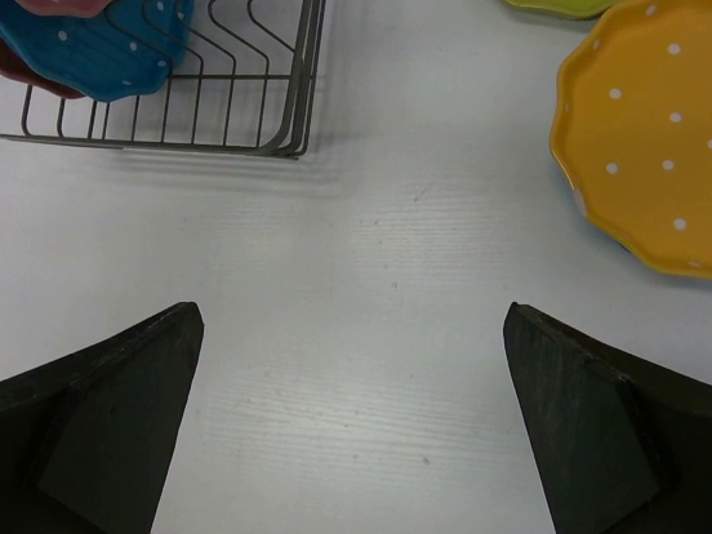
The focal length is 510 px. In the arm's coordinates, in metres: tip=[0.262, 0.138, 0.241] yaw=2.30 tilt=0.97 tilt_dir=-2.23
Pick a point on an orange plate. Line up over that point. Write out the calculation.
Orange plate: at (658, 134)
Where the gripper would land: (434, 300)
Error right in the picture: about 0.146 m
Error up in the picture: about 0.105 m
Picture right, in the arm's axes = (cos(yaw), sin(yaw)) = (cos(2.30), sin(2.30)) = (-0.666, 0.746)
Picture up, in the arm's axes = (-sin(yaw), cos(yaw)) = (-0.746, -0.666)
Move = error right * picture right + error up * picture up = 0.146 * (-0.666, 0.746) + 0.105 * (-0.746, -0.666) = (-0.176, 0.039) m
New position = tip + move = (0.262, 0.138) + (-0.176, 0.039) = (0.086, 0.177) m
Distance to move = sqrt((-0.176)^2 + 0.039^2) = 0.180 m
Already lined up (within 0.02 m)? 0.180 >= 0.02, so no
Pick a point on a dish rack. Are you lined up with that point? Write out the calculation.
Dish rack: at (240, 93)
Where the gripper would land: (434, 300)
Error right in the picture: about -0.160 m
Error up in the picture: about 0.175 m
Picture right, in the arm's axes = (cos(yaw), sin(yaw)) = (cos(2.30), sin(2.30)) = (-0.666, 0.746)
Picture up, in the arm's axes = (-sin(yaw), cos(yaw)) = (-0.746, -0.666)
Move = error right * picture right + error up * picture up = -0.160 * (-0.666, 0.746) + 0.175 * (-0.746, -0.666) = (-0.024, -0.236) m
New position = tip + move = (0.262, 0.138) + (-0.024, -0.236) = (0.238, -0.098) m
Distance to move = sqrt((-0.024)^2 + (-0.236)^2) = 0.237 m
Lined up (within 0.02 m)? 0.237 >= 0.02, so no
